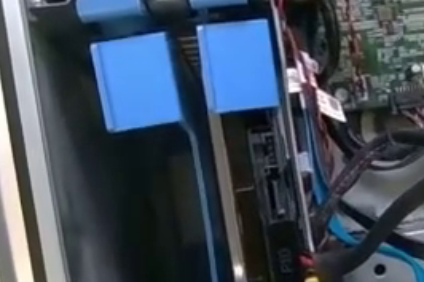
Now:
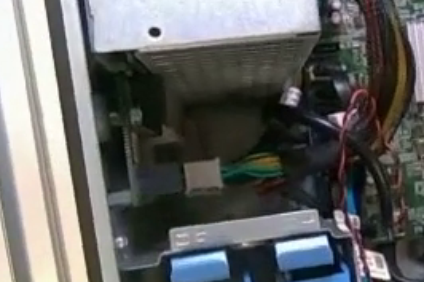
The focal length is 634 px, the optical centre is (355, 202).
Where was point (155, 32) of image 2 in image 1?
out of view
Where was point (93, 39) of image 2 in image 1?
out of view
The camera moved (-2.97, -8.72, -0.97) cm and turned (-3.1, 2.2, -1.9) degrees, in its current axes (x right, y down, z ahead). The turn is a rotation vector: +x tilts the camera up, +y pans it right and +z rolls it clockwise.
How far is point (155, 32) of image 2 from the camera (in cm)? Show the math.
In image 1: out of view, so can't triangulate
Depth ≈ 17.0 cm
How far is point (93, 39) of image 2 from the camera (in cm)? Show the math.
In image 1: out of view, so can't triangulate
Depth ≈ 16.7 cm
